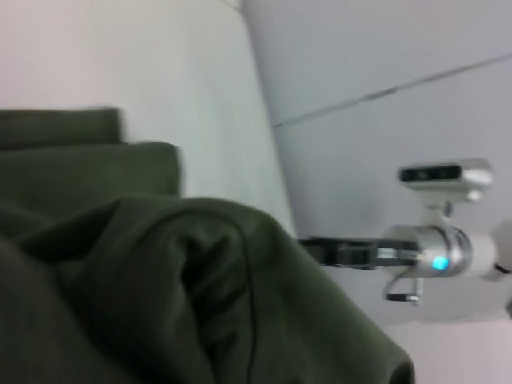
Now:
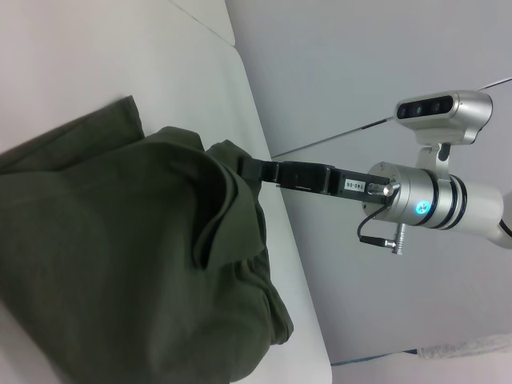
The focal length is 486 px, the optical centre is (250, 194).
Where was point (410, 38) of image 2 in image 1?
out of view
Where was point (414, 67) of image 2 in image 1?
[414, 31]
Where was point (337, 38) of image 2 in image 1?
out of view
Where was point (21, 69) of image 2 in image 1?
out of view
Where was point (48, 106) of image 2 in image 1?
out of view
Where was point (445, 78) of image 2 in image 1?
[446, 43]
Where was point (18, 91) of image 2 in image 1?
out of view
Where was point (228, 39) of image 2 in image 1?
out of view
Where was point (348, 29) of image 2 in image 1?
out of view
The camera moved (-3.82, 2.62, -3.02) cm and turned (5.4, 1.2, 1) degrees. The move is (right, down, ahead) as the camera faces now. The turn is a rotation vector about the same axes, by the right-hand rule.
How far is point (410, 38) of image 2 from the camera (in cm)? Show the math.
Match in image 1: out of view, so can't triangulate
Depth ≈ 77.3 cm
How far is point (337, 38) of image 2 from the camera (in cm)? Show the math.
Match in image 1: out of view, so can't triangulate
Depth ≈ 81.1 cm
